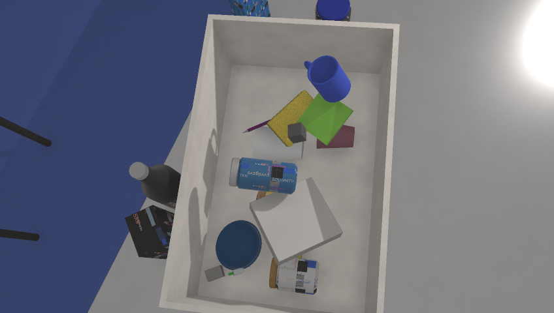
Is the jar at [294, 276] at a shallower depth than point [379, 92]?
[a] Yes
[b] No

[a] Yes

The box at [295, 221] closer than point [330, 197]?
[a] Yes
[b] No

[a] Yes

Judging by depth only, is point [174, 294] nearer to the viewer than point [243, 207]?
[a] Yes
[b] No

[a] Yes

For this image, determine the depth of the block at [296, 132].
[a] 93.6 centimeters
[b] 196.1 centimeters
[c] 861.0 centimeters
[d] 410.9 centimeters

[a] 93.6 centimeters

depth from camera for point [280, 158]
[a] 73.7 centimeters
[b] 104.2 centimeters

[b] 104.2 centimeters

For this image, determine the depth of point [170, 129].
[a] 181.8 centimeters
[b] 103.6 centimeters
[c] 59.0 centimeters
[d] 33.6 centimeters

[a] 181.8 centimeters

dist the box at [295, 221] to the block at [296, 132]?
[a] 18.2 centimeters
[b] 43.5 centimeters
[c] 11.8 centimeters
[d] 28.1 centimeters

[a] 18.2 centimeters

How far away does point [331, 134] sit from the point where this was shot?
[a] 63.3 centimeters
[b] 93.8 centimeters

[b] 93.8 centimeters

